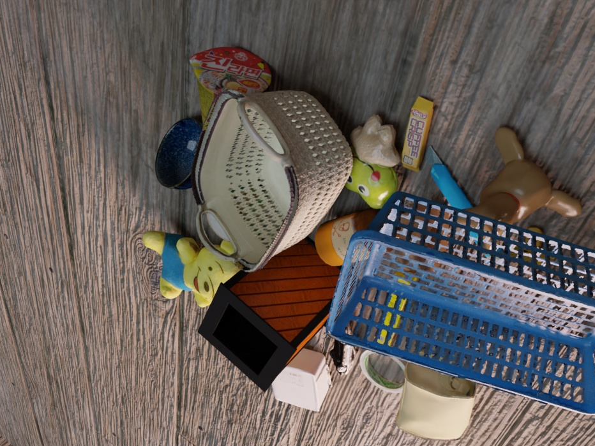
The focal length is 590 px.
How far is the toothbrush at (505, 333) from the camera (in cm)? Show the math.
Edges: (454, 330), (558, 336)
True size across the line of sight ≈ 14.5 cm
Apparent size = √((558 − 454)² + (336 − 330)²) = 104 px
Distance = focal length × true size ÷ apparent size = 590 × 14.5 ÷ 104 = 82.3 cm
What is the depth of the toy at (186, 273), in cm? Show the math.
Edges: (143, 234), (226, 281)
True size across the line of sight ≈ 17.1 cm
Apparent size = √((226 − 143)² + (281 − 234)²) = 95 px
Distance = focal length × true size ÷ apparent size = 590 × 17.1 ÷ 95 = 106.2 cm
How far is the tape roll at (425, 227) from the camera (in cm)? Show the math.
Edges: (395, 230), (452, 246)
True size across the line of sight ≈ 7.5 cm
Apparent size = √((452 − 395)² + (246 − 230)²) = 59 px
Distance = focal length × true size ÷ apparent size = 590 × 7.5 ÷ 59 = 75.0 cm
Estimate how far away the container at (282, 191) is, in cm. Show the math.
Edges: (261, 92), (260, 268)
True size across the line of sight ≈ 23.4 cm
Apparent size = √((261 − 260)² + (268 − 92)²) = 176 px
Distance = focal length × true size ÷ apparent size = 590 × 23.4 ÷ 176 = 78.4 cm
